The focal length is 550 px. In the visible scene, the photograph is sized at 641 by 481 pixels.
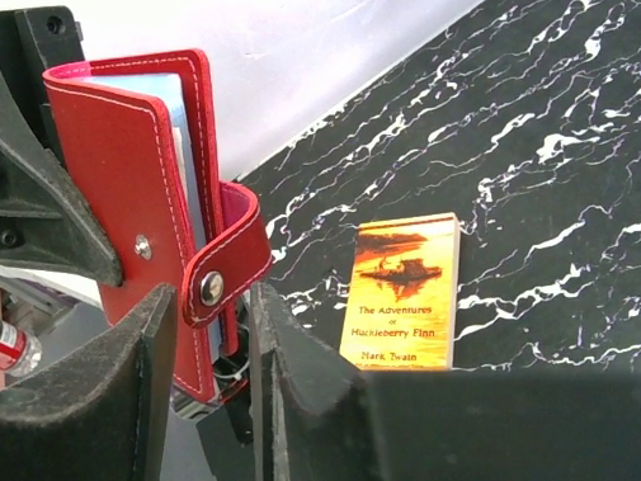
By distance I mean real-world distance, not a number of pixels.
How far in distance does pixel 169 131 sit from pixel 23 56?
121 millimetres

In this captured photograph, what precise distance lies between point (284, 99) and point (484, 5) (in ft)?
0.961

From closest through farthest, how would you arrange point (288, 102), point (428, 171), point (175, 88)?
point (175, 88)
point (428, 171)
point (288, 102)

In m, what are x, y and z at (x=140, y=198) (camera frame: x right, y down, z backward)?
(-0.056, -0.013, -0.163)

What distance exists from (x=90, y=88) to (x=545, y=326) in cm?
46.5

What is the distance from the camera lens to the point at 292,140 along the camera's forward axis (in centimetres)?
79.2

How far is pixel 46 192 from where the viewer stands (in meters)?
0.202

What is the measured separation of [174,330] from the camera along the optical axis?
5.14 inches

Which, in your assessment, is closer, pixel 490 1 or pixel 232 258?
pixel 232 258

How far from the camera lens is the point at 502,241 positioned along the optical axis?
578 mm

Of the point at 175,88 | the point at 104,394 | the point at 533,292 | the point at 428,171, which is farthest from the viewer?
the point at 428,171

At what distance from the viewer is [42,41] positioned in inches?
8.32

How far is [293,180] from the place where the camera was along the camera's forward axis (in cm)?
74.8

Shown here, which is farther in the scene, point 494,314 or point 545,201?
point 545,201

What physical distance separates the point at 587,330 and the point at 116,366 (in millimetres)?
493

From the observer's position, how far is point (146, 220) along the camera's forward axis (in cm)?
16.5

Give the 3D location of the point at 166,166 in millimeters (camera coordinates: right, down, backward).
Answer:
(-42, -20, -146)

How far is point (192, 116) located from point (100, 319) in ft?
2.267

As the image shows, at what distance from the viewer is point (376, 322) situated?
56.4 cm

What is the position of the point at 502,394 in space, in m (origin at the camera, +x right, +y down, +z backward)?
(0.011, 0.010, -0.036)

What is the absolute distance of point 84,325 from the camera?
0.780m

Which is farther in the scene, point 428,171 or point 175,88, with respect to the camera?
point 428,171

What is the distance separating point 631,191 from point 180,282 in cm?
51.0
